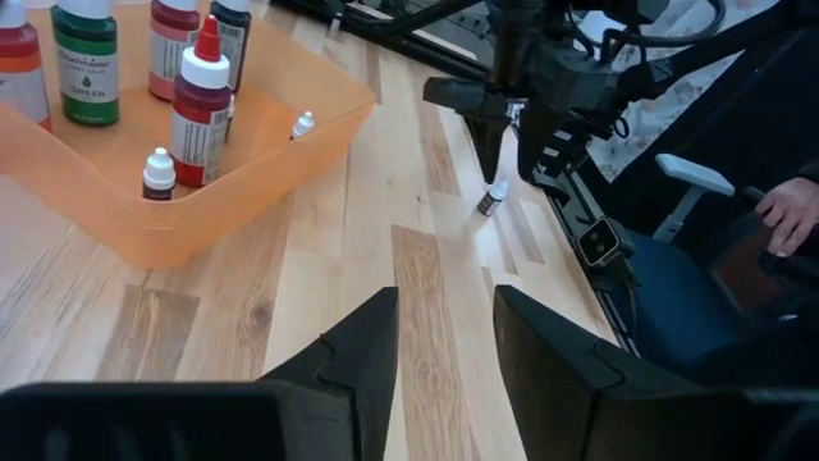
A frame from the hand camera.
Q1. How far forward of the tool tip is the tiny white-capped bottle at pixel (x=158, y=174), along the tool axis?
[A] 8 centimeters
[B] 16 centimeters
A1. B

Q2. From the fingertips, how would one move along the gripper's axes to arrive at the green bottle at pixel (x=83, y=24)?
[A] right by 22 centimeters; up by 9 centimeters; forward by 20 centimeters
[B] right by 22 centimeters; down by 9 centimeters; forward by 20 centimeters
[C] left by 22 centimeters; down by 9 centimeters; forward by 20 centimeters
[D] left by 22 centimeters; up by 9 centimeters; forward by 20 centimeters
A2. D

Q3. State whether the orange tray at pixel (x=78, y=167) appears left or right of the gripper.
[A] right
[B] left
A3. B

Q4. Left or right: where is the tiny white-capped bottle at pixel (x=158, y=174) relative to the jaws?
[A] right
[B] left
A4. B

